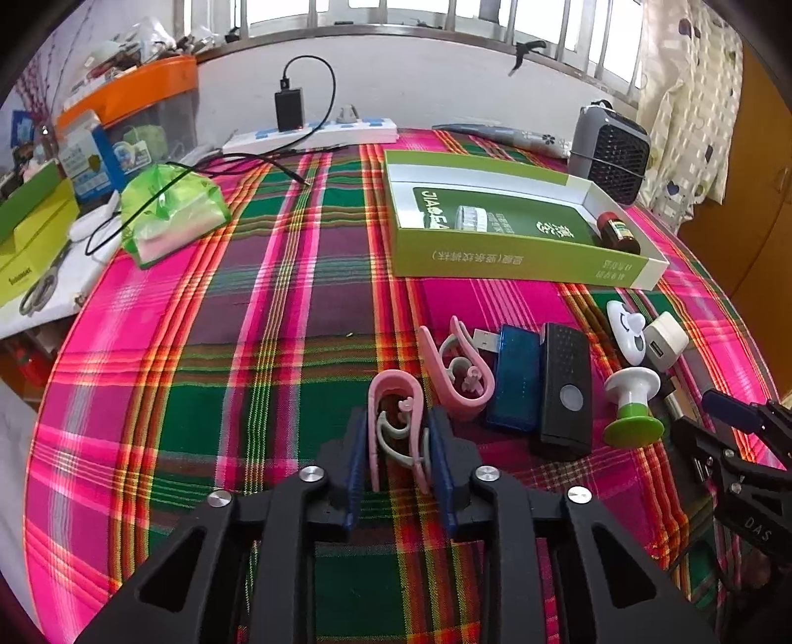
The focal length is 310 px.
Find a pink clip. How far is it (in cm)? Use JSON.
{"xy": [476, 376], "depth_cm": 12.3}
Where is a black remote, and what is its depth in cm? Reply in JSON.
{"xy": [562, 437], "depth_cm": 10.3}
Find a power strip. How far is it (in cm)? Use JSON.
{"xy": [370, 131], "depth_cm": 35.0}
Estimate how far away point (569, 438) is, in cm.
10.3
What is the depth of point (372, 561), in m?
0.09
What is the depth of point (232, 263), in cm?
18.9
